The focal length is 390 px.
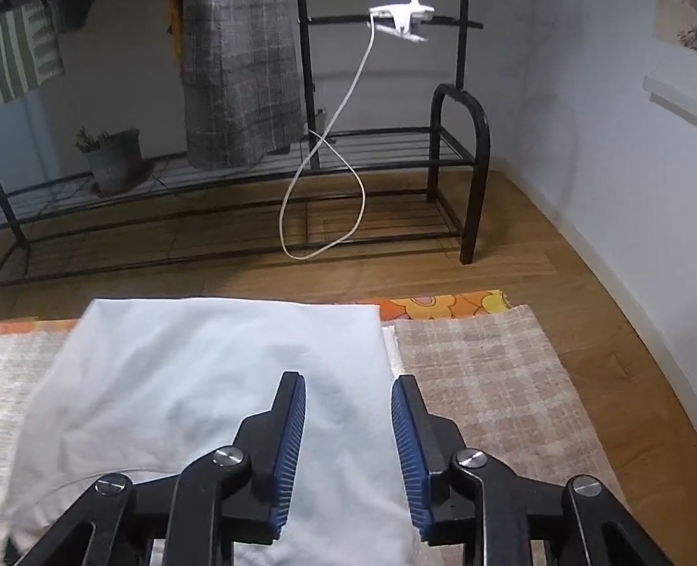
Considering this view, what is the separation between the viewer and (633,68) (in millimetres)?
583

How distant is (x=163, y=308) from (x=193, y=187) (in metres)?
0.610

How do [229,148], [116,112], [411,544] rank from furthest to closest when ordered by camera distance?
[116,112] → [229,148] → [411,544]

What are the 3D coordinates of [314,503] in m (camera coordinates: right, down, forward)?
(-0.016, 0.106, 0.167)

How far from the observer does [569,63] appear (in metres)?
0.816

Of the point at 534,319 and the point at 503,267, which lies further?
the point at 503,267

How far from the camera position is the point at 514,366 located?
1.011ft

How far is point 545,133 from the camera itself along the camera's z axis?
1.031 metres

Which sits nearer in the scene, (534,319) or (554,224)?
(534,319)

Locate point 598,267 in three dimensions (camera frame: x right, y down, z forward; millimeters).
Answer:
(646, -40, 863)

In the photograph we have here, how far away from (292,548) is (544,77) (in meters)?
1.258

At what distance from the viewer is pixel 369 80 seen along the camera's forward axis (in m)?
1.114

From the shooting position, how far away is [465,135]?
1127mm

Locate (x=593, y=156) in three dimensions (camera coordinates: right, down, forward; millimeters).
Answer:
(630, -324, 828)

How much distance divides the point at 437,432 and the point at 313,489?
112 mm

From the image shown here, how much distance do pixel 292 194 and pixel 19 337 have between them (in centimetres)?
91.1

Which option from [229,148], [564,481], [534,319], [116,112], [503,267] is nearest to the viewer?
[564,481]

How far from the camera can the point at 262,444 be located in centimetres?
8.5

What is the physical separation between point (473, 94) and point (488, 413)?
1155 millimetres

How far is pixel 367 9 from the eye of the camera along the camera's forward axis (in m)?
0.931

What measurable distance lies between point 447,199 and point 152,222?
34.14 inches

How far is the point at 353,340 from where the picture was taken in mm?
245

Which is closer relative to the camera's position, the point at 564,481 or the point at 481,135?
the point at 564,481
